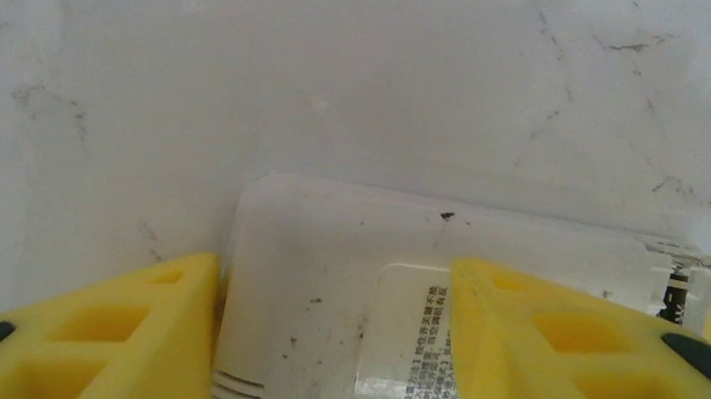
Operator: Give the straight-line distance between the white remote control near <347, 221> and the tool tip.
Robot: 0.017 metres.
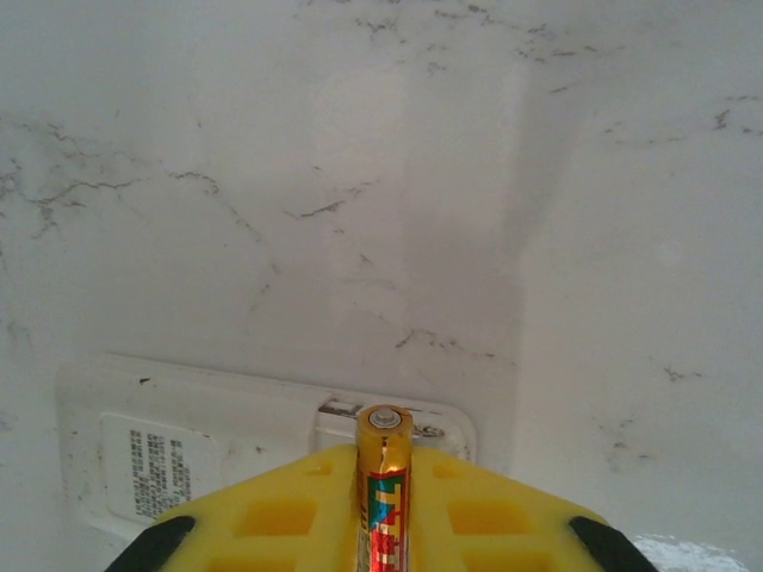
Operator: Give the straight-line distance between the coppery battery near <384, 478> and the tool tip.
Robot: 0.010 metres.
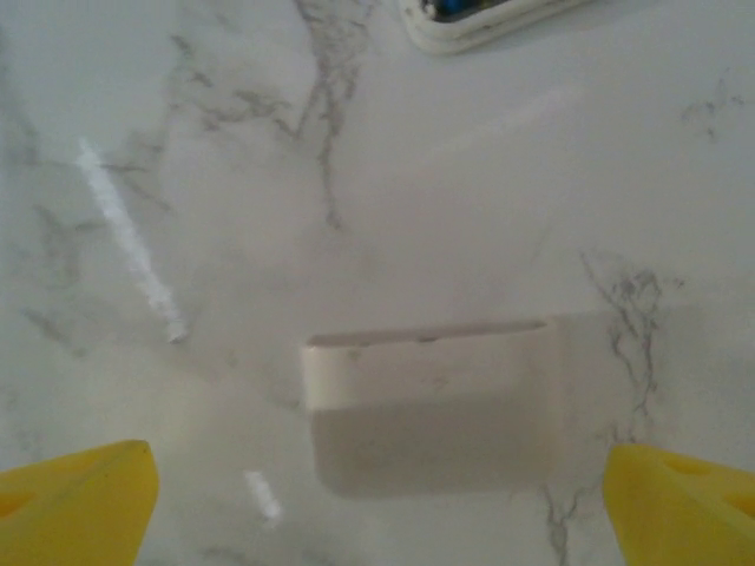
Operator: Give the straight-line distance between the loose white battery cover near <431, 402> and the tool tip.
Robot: 0.018 metres.
